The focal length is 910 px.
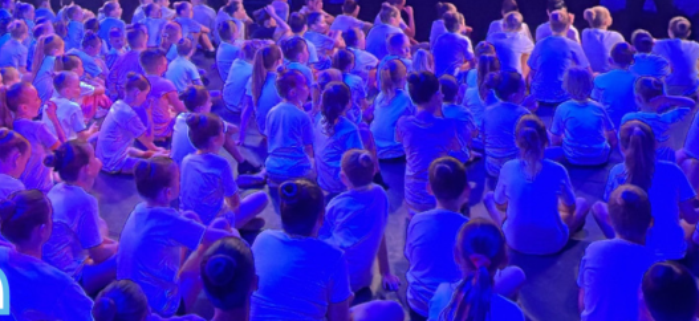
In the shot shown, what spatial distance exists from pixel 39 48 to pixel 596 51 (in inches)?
228

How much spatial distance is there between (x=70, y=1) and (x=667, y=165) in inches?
368

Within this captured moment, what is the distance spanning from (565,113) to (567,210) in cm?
170

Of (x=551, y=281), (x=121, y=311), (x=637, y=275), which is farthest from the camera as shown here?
(x=551, y=281)

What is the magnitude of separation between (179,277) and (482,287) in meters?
1.76

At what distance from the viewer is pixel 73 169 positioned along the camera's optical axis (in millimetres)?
4582

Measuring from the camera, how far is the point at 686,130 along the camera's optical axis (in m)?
8.60

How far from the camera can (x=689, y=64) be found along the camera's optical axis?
384 inches

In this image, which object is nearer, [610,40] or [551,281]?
[551,281]

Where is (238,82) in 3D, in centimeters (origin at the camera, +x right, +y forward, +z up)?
(-109, 879, 76)

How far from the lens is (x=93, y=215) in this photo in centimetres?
462

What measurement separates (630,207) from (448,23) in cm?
587

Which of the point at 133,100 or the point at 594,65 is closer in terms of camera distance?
the point at 133,100

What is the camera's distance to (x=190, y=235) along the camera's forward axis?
4.28 m

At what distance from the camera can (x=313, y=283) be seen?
12.2 feet

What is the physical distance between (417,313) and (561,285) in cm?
96

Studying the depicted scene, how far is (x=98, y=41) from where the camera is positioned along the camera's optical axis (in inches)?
365

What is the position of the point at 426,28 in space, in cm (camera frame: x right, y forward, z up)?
(138, 1665, 239)

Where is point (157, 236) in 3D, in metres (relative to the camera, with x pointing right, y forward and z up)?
(-0.90, 4.22, -0.36)

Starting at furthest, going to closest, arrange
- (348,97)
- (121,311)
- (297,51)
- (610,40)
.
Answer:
(610,40), (297,51), (348,97), (121,311)

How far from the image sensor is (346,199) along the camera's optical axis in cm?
465

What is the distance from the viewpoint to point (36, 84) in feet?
27.8
